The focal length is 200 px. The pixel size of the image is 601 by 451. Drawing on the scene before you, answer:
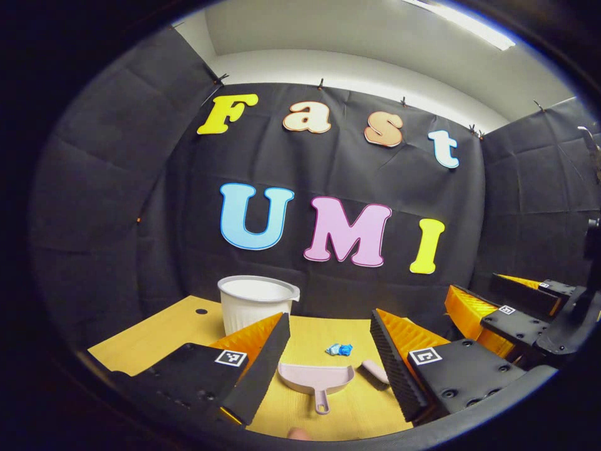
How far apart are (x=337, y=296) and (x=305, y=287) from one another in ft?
0.449

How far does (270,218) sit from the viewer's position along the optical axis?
0.782 meters

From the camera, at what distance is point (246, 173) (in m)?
0.798

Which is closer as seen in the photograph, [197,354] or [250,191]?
[197,354]

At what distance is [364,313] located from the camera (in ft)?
2.457

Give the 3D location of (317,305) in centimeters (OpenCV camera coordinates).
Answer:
(6.0, 37.2, 75.5)

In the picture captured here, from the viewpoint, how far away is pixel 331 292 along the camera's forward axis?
757 millimetres

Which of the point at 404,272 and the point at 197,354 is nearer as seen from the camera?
the point at 197,354

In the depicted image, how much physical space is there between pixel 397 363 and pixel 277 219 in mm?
742

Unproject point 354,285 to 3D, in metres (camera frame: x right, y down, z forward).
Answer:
(0.215, 0.276, 0.756)

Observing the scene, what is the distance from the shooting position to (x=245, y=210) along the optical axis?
2.559ft

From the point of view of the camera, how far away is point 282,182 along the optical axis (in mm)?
788

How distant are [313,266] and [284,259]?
118 mm

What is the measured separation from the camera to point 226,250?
2.571 feet

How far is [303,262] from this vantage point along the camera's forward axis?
77.5 centimetres

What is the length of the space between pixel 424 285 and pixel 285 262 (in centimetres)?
63.1
